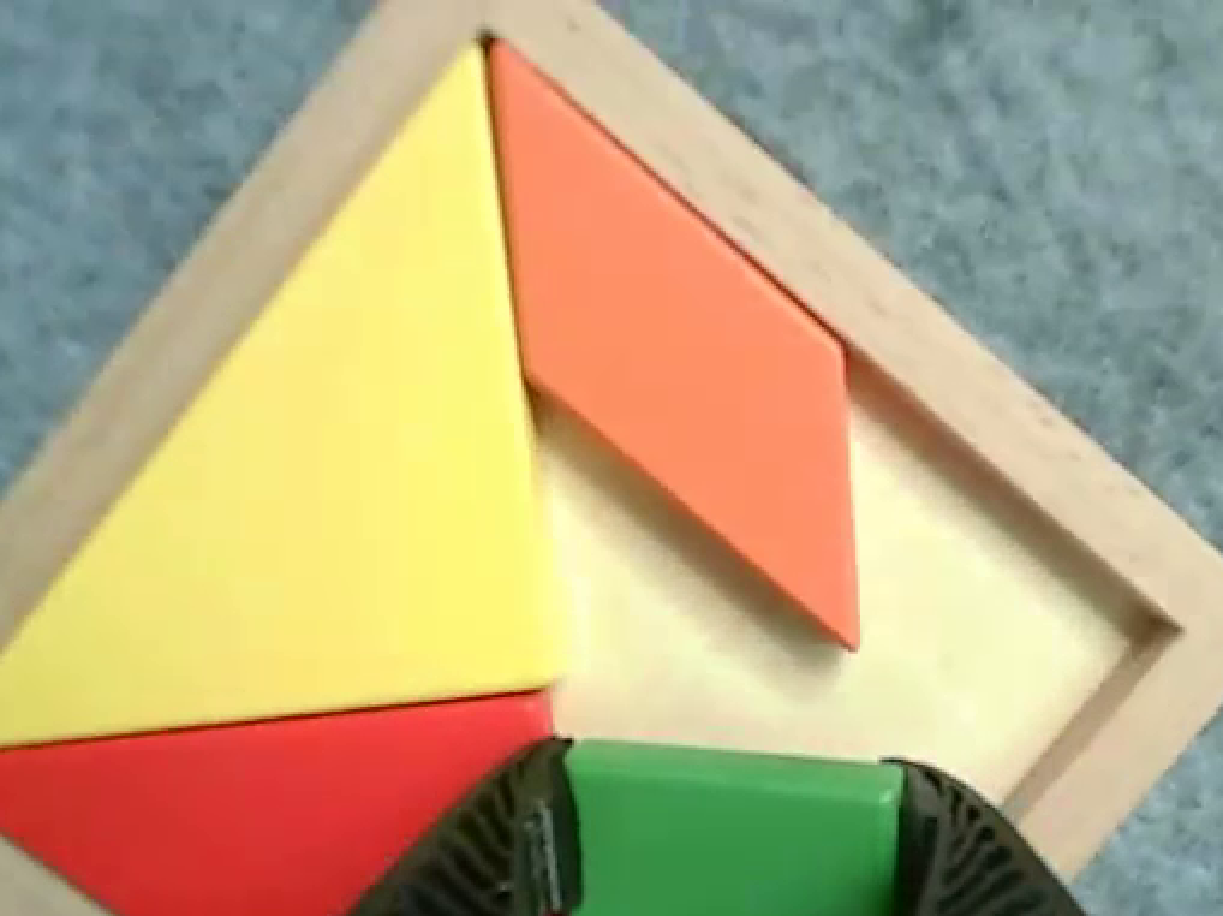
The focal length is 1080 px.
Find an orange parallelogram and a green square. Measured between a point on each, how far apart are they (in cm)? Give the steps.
Orange parallelogram: at (678, 340), depth ≈ 11.9 cm
Green square: at (729, 914), depth ≈ 11.3 cm
Offset across the image ≈ 6.2 cm
Depth offset = 11.9 - 11.3 = 0.6 cm
Total distance = √(offset across the image² + depth offset²) = √(6.2² + 0.6²) = 6.2 cm
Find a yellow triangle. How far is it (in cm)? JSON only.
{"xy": [311, 506], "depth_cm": 11.8}
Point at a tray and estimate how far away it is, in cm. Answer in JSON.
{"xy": [1031, 460], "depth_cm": 12.5}
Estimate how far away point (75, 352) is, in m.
0.124
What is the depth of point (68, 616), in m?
0.118
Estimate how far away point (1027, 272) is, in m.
0.130
